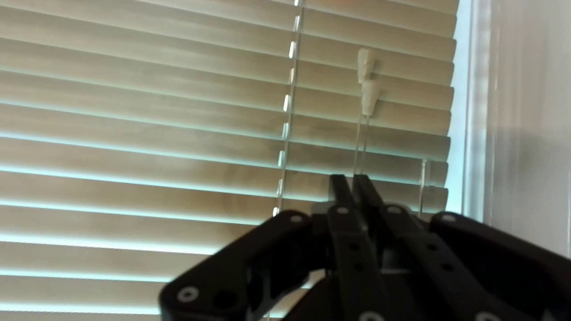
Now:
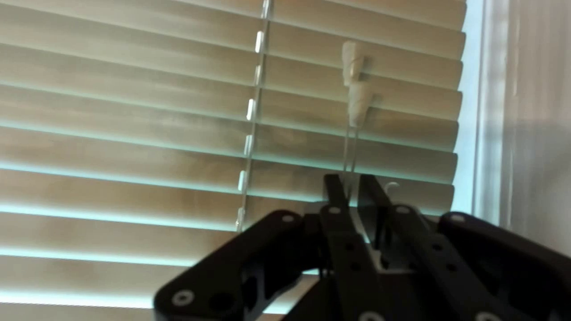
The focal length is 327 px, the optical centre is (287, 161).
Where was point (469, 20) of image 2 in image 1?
[458, 29]
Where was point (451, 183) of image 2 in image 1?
[446, 160]
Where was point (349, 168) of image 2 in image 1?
[364, 149]
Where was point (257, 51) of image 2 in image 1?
[290, 57]
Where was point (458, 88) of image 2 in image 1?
[451, 84]
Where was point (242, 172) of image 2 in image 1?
[281, 151]
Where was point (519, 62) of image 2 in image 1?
[500, 62]
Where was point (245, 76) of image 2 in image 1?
[282, 76]
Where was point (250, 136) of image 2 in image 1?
[286, 124]
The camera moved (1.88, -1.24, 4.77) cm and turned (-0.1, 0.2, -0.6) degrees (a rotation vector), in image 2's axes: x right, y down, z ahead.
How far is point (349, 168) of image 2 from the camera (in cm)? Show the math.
Match in image 1: (364, 149)
Lens distortion: small
Without the rotation = (364, 149) rotated by (0.1, -0.2, 0.6) degrees = (363, 149)
Shift in y = 149 - 168 = -19 px
Pixels from centre = 149 - 161 = -12 px
Depth = (focal length * move down - pixels from centre * move ahead) / shift = (327 * (-1.24) - (-12) * 4.77) / (-19) = (-405.48 - (-57.24)) / (-19) = -348.24 / (-19) = 18.3 cm
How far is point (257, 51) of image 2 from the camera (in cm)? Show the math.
Match in image 1: (290, 57)
Lens distortion: small
Without the rotation = (290, 57) rotated by (0.1, -0.2, 0.6) degrees = (290, 56)
Shift in x = 290 - 257 = 33 px
Pixels from centre = 290 - 287 = 3 px
Depth = (focal length * move right - pixels from centre * move ahead) / shift = (327 * 1.88 - 3 * 4.77) / 33 = (614.76 - 14.31) / 33 = 600.45 / 33 = 18.2 cm
